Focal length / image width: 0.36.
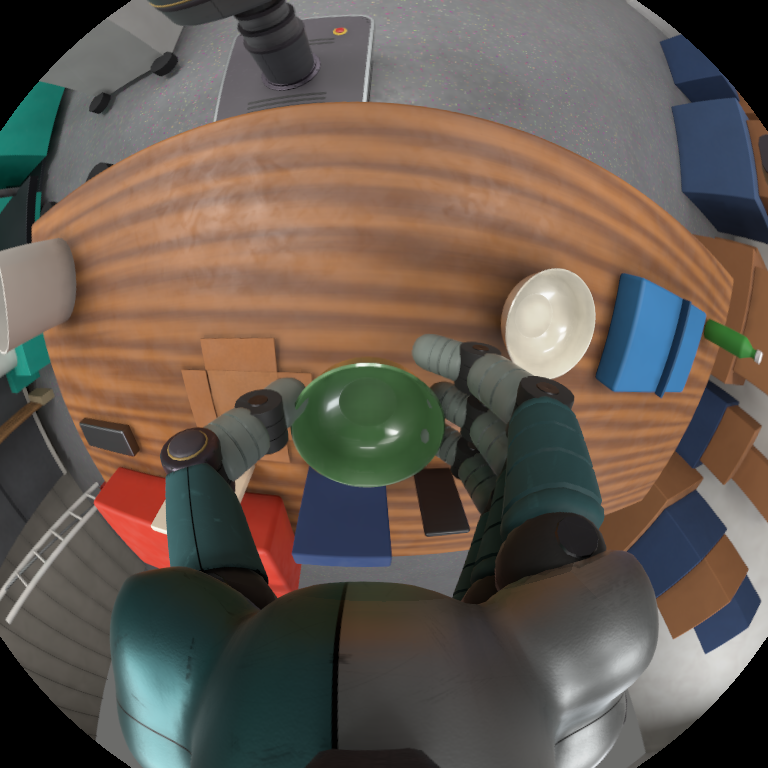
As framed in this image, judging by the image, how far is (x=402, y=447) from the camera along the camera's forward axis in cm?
23.2

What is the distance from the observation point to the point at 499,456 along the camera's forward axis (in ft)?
0.453

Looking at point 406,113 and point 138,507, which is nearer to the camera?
point 406,113

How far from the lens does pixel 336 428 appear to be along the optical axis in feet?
0.763

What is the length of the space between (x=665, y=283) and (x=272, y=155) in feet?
2.338

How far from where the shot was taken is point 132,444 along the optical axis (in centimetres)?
40.4

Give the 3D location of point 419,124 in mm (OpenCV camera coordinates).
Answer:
(43, -317, 231)

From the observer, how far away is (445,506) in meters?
0.392

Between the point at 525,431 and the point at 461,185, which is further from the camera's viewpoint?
the point at 461,185

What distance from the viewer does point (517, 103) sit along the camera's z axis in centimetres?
68.9

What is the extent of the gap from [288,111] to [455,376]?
1.227 feet

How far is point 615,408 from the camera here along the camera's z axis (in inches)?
17.69

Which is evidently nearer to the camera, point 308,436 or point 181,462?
point 181,462

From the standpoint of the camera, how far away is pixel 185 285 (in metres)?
0.302

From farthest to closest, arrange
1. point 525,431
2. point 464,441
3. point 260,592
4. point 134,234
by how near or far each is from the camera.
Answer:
point 134,234, point 464,441, point 525,431, point 260,592

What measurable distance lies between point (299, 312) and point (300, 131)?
24.2cm

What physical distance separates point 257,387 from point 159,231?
285 millimetres

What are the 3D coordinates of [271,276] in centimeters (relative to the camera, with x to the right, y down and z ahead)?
(-14.2, -13.6, 31.2)

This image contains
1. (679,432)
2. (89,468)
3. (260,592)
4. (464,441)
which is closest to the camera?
(260,592)

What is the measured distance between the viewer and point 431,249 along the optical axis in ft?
1.016

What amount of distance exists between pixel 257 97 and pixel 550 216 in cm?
98.6

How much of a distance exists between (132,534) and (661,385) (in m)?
1.163

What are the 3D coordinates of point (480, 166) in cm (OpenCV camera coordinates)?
(12.1, -27.3, 25.8)
